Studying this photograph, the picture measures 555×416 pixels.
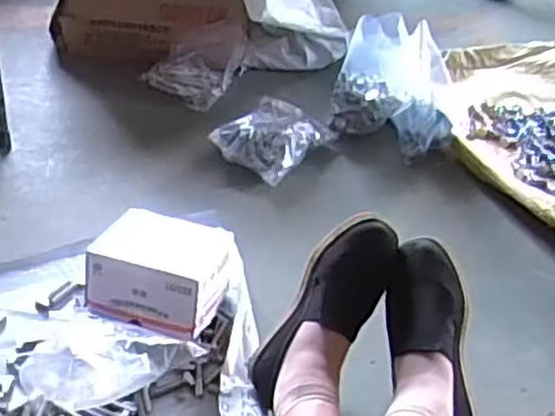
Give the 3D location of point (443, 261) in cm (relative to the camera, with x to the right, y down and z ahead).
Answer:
(18.4, 5.9, 83.1)

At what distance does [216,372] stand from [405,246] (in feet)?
0.880

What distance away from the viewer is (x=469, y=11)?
184.2cm

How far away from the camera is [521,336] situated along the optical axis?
1.015 m

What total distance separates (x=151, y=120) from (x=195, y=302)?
0.541 metres

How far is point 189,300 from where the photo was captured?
2.827 feet

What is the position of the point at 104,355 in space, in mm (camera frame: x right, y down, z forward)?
(-173, 148, 737)

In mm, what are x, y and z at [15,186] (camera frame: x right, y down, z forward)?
(-404, -33, 1132)

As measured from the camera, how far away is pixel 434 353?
782 millimetres

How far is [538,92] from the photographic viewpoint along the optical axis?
154.9 centimetres

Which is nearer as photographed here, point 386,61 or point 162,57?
point 386,61

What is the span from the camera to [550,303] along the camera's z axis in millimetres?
1070

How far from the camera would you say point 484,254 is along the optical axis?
1.129 meters

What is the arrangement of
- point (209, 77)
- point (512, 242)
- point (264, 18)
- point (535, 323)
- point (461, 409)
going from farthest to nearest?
point (209, 77)
point (264, 18)
point (512, 242)
point (535, 323)
point (461, 409)

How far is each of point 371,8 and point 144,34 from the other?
0.599m

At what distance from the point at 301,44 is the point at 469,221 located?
1.823ft

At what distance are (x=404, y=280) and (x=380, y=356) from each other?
14.9cm

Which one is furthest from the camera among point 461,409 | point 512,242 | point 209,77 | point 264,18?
point 209,77

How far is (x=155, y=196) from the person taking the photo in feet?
3.763

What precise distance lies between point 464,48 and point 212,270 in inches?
39.07

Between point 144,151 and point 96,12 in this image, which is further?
point 96,12

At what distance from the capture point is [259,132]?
1221 millimetres

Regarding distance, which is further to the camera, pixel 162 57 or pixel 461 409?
pixel 162 57
